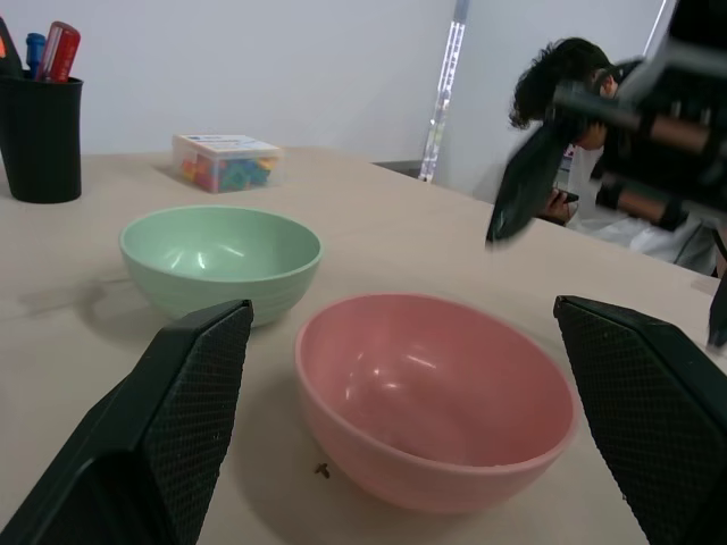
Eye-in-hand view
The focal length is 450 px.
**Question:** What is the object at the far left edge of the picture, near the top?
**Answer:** It is a black cup holding pens or markers.

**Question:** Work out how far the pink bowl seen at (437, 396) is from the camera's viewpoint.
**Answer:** 10.5 in.

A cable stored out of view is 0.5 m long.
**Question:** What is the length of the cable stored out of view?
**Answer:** 0.5 m

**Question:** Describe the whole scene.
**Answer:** Two empty bowls, one pale green and one pink, sit on a light tabletop between dark gripper fingers. Behind them are a black cup of pens and a clear box of colorful pieces. On the right, part of a dark mechanical device is in view, with a dark-haired person behind it.

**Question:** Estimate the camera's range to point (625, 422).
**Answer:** 3.0 in.

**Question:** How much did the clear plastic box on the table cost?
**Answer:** Can't tell from the photo.

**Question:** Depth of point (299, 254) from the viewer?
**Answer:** 13.5 in.

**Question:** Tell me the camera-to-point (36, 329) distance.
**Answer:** 10.8 in.

